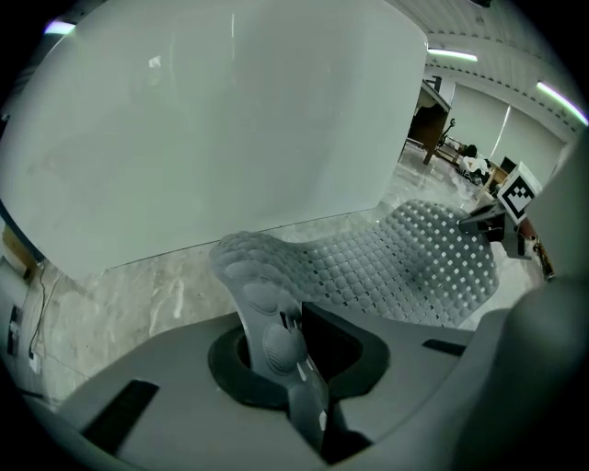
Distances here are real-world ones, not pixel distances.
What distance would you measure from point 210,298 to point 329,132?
406 mm

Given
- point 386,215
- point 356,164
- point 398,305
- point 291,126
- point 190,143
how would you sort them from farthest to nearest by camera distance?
point 386,215, point 356,164, point 398,305, point 291,126, point 190,143

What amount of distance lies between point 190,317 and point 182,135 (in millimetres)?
318

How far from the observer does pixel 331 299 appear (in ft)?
0.813

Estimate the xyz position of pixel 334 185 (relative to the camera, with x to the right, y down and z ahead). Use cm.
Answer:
(10.1, -12.7, 34.0)

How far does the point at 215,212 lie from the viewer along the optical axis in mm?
279

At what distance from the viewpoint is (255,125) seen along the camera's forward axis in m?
0.184

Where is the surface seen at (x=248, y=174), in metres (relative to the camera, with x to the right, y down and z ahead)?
(-0.091, -0.115, 0.246)

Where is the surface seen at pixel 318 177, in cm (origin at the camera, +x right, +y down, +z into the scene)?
(5.5, -13.3, 30.7)

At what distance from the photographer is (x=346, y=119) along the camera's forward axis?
21.9cm

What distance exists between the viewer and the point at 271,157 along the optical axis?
0.238m

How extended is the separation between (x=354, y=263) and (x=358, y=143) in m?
0.280

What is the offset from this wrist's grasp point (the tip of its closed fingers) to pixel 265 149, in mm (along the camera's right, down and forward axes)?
(-61, -205, 112)

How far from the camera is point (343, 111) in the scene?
0.206 metres

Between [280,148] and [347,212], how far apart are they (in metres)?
0.294

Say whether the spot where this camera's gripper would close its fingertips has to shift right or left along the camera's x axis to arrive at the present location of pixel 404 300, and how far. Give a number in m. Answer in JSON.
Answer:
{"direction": "right", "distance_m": 0.228}

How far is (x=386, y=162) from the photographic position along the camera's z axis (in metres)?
0.347

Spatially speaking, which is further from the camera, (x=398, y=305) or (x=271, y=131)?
(x=398, y=305)

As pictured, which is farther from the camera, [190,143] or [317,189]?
[317,189]

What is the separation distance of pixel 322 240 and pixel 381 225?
0.210 metres

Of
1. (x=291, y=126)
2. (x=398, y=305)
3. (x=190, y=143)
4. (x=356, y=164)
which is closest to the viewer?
(x=190, y=143)

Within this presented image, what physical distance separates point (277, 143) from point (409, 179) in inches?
35.84

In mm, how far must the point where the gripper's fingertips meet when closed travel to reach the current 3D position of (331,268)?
200

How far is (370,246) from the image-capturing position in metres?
0.341

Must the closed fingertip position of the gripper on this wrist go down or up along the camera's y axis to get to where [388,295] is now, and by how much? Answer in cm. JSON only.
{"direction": "down", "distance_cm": 7.8}

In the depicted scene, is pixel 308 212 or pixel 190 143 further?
pixel 308 212

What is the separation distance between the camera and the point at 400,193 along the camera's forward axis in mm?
556
